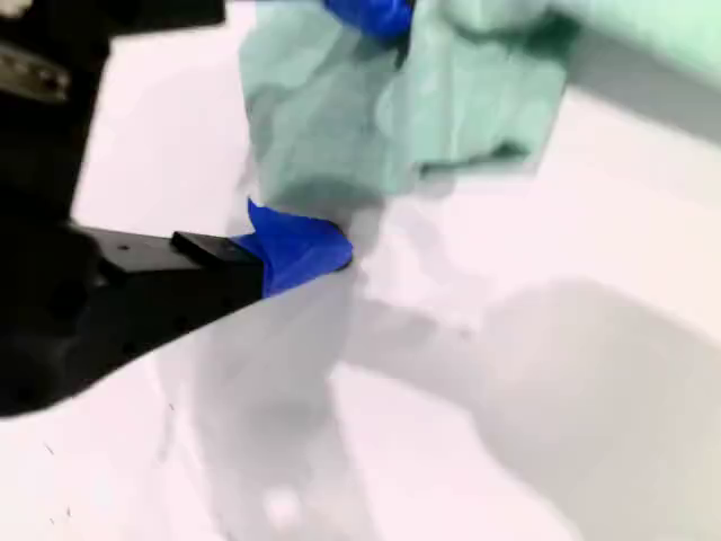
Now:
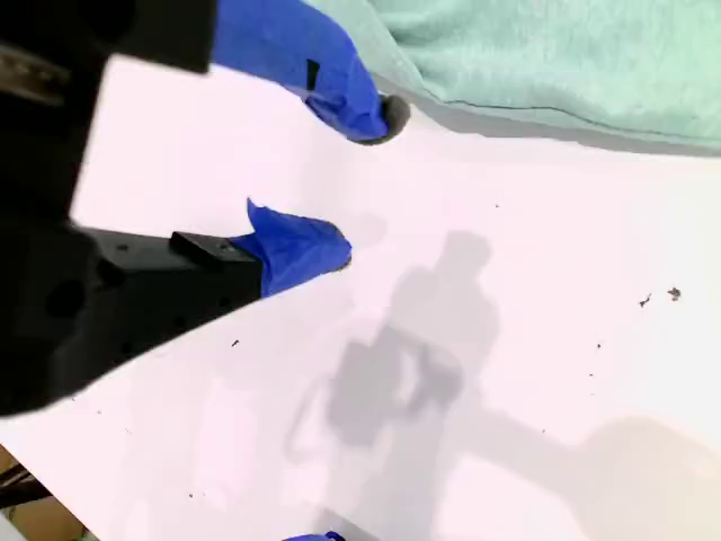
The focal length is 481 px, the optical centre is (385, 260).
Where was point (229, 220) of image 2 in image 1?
[459, 185]
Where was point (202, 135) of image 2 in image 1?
out of view
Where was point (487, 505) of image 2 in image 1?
out of view
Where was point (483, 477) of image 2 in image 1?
out of view
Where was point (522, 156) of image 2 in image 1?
out of view
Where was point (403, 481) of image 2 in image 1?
out of view
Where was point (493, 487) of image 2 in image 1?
out of view
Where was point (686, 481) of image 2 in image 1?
out of view
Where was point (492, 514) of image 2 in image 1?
out of view
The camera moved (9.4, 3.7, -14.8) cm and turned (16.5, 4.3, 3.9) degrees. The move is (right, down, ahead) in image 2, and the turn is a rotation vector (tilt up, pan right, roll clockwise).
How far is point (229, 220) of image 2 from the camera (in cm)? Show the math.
In image 1: (459, 185)
Lens distortion: too large to triangulate
Estimated depth ≈ 26.6 cm
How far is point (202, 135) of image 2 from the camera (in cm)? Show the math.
In image 1: out of view, so can't triangulate
Estimated depth ≈ 28.5 cm
